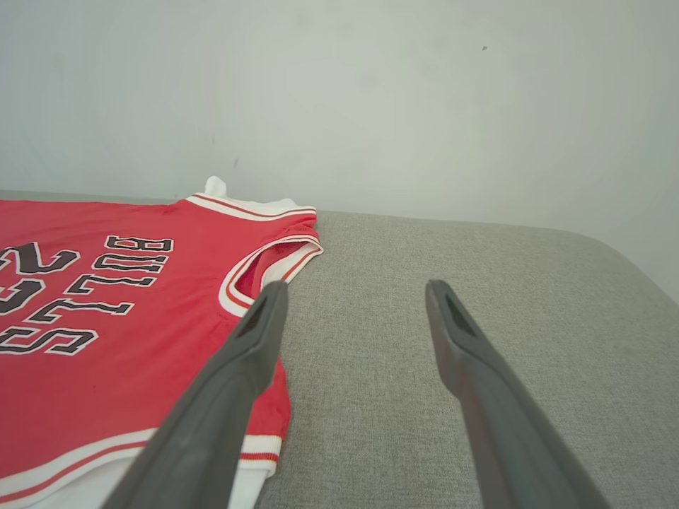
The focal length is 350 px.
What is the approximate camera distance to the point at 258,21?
490 mm

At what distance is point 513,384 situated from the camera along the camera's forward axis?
2.65 inches

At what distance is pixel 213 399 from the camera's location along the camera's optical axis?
7.0 centimetres

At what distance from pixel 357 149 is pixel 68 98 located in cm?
46.5

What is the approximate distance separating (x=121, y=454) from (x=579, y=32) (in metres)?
0.663

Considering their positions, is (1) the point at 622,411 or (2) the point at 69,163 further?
(2) the point at 69,163

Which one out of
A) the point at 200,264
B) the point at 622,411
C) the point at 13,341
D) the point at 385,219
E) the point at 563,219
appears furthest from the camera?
the point at 563,219

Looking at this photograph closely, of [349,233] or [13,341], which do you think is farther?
[349,233]

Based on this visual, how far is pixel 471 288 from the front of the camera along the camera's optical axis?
0.304m

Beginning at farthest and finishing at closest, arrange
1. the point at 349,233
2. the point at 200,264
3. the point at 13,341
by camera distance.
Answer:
the point at 349,233 → the point at 200,264 → the point at 13,341

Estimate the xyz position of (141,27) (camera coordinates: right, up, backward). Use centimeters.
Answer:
(-28.4, 32.7, -50.6)

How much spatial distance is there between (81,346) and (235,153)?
42.2cm

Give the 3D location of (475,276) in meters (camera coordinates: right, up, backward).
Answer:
(0.130, -0.021, -0.322)

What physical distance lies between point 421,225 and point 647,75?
0.425 m

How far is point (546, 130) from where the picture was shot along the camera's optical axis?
519 millimetres

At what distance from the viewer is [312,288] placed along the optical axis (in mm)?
292

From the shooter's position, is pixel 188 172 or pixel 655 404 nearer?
pixel 655 404

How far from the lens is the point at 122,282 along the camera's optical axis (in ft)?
0.931

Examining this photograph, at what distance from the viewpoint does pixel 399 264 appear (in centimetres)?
33.0

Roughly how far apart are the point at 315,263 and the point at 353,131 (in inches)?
12.15

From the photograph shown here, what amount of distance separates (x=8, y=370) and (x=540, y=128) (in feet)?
2.150

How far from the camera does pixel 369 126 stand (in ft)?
1.787

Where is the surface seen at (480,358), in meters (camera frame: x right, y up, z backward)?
(0.031, -0.023, -0.074)
